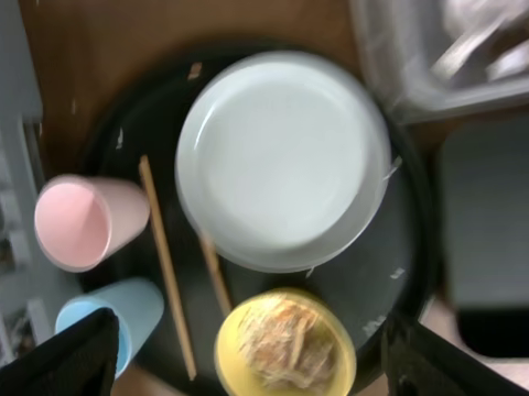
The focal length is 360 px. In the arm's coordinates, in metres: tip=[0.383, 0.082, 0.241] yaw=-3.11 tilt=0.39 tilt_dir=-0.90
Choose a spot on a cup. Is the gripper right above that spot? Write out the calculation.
Cup: pixel (90, 218)
Where the gripper would land: (313, 205)
Gap right in the image ~ -0.201 m
Gap up in the image ~ -0.014 m
Image right, in the arm's axes = (cos(yaw), sin(yaw)) = (cos(-3.11), sin(-3.11)) = (-1.000, -0.032)
Image up, in the arm's axes = (-sin(yaw), cos(yaw)) = (0.032, -1.000)
Move = gap right * image right + gap up * image up = -0.201 * (-1.000, -0.032) + (-0.014) * (0.032, -1.000) = (0.201, 0.020) m
Goal = tip + move = (0.383, 0.082) + (0.201, 0.020) = (0.584, 0.102) m
Length of the move = sqrt(0.201**2 + 0.020**2) = 0.202 m
Lined up (within 0.02 m)? 0.202 >= 0.02, so no
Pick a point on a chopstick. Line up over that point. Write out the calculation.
Chopstick: pixel (144, 168)
Where the gripper would land: (313, 205)
Gap right in the image ~ -0.172 m
Gap up in the image ~ 0.031 m
Image right, in the arm's axes = (cos(yaw), sin(yaw)) = (cos(-3.11), sin(-3.11)) = (-1.000, -0.032)
Image up, in the arm's axes = (-sin(yaw), cos(yaw)) = (0.032, -1.000)
Move = gap right * image right + gap up * image up = -0.172 * (-1.000, -0.032) + 0.031 * (0.032, -1.000) = (0.173, -0.025) m
Goal = tip + move = (0.383, 0.082) + (0.173, -0.025) = (0.556, 0.057) m
Length of the move = sqrt(0.173**2 + (-0.025)**2) = 0.175 m
Already lined up (within 0.02 m)? 0.175 >= 0.02, so no
